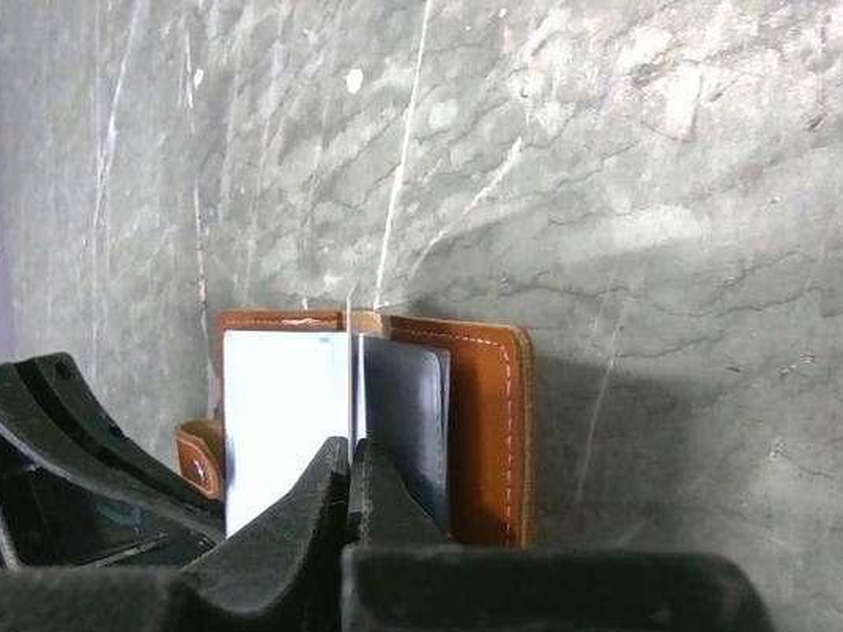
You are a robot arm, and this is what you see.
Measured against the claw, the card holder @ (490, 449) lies right.
